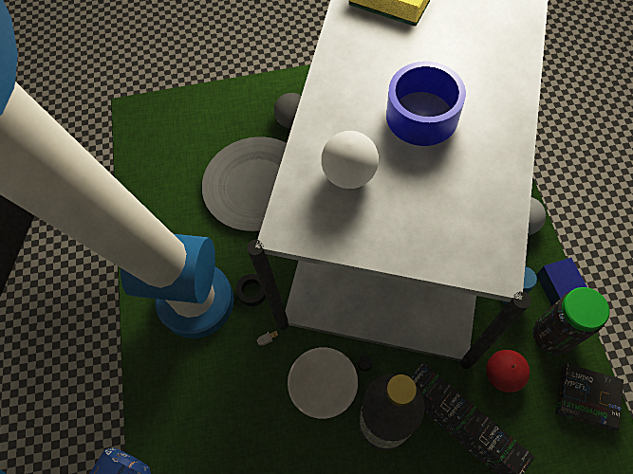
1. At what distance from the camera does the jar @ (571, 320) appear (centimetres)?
76.1 centimetres.
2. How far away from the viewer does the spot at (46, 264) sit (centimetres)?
I'd estimate 180.9 centimetres.
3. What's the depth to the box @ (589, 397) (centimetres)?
About 82.9 centimetres from the camera.
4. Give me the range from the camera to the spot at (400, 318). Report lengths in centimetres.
Approximately 90.8 centimetres.
